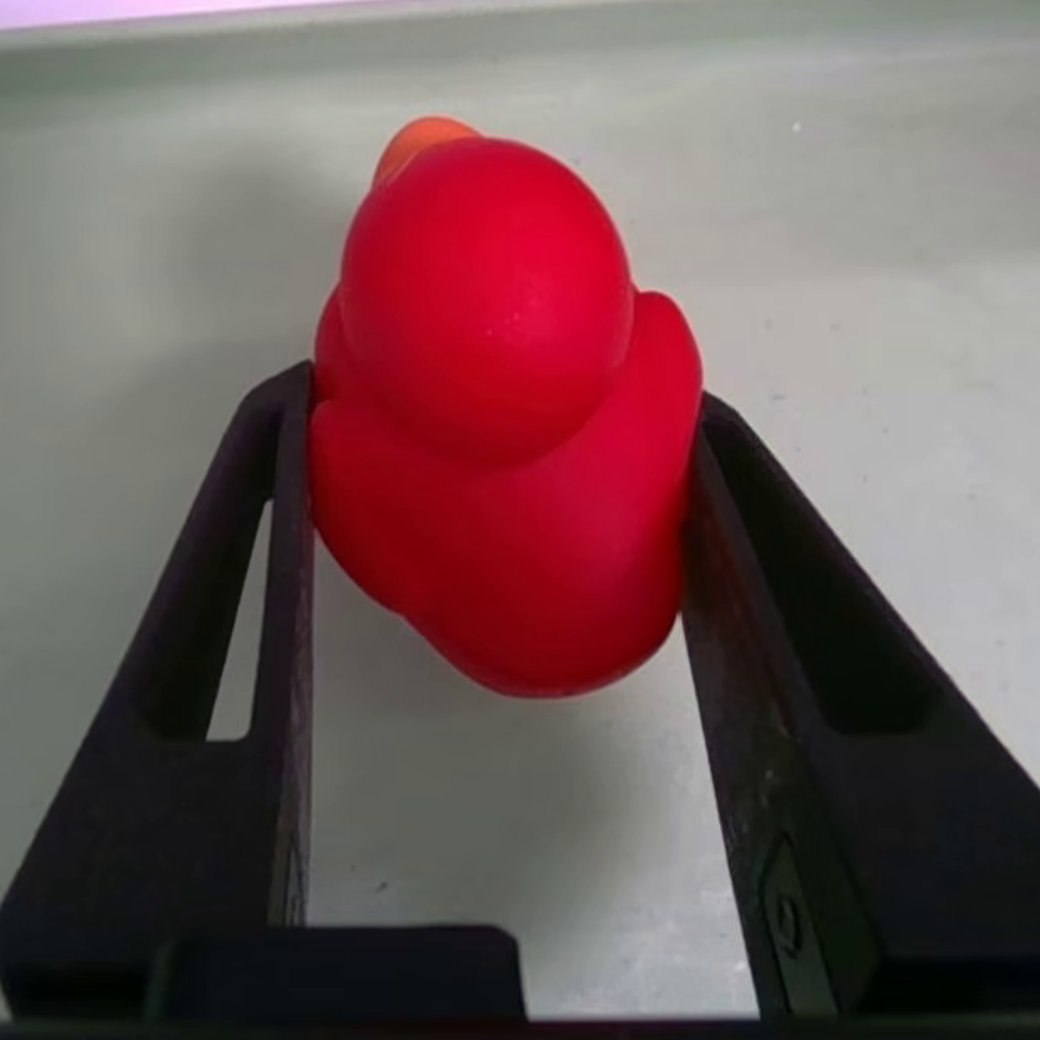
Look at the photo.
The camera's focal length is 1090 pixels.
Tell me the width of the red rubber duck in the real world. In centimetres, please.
4.5 centimeters

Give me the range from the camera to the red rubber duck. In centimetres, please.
11.0 centimeters

